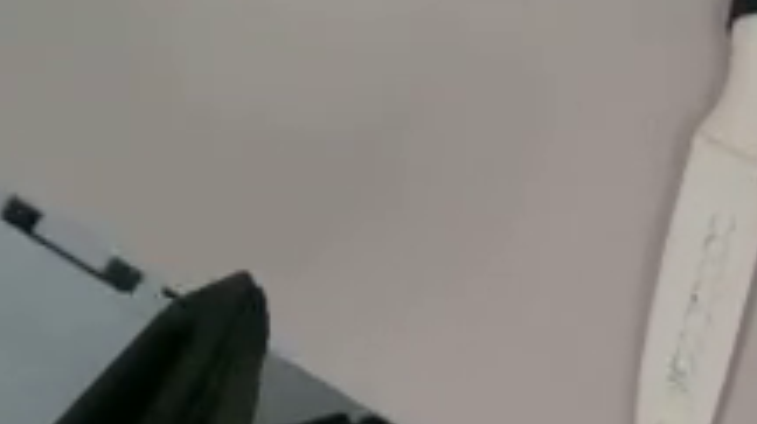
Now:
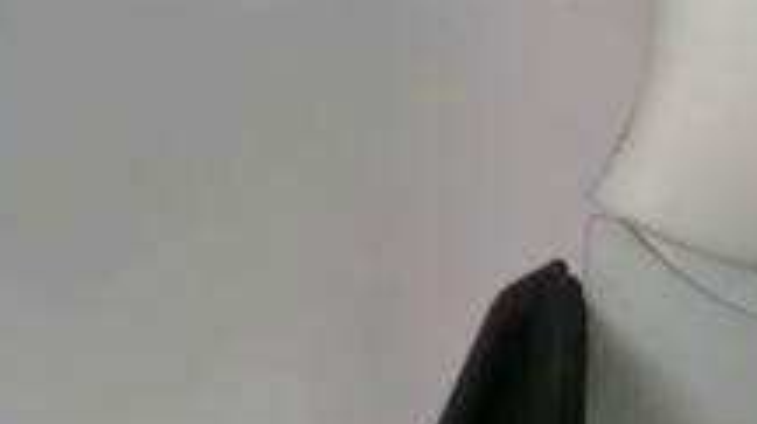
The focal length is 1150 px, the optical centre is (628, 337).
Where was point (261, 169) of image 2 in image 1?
[295, 52]
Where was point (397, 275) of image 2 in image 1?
[370, 118]
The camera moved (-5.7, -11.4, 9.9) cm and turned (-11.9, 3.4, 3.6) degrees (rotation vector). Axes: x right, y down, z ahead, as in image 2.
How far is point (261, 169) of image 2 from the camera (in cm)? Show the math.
Same point in image 1: (295, 52)
Lens distortion: small
With the camera's turn undone = (295, 52) rotated by (11.9, -3.4, -3.6) degrees = (163, -202)
Shift in y = -202 - 169 = -371 px
Pixels from centre = -202 - 337 = -539 px
Depth = (focal length * move down - pixels from centre * move ahead) / shift = (1150 * (-11.4) - (-539) * 9.9) / (-371) = (-13110 - (-5336.1)) / (-371) = -7773.9 / (-371) = 21.0 cm
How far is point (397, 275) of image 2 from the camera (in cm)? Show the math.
Same point in image 1: (370, 118)
Lens distortion: small
With the camera's turn undone = (370, 118) rotated by (11.9, -3.4, -3.6) degrees = (256, -129)
Shift in y = -129 - 275 = -404 px
Pixels from centre = -129 - 337 = -466 px
Depth = (focal length * move down - pixels from centre * move ahead) / shift = (1150 * (-11.4) - (-466) * 9.9) / (-404) = (-13110 - (-4613.4)) / (-404) = -8496.6 / (-404) = 21.0 cm
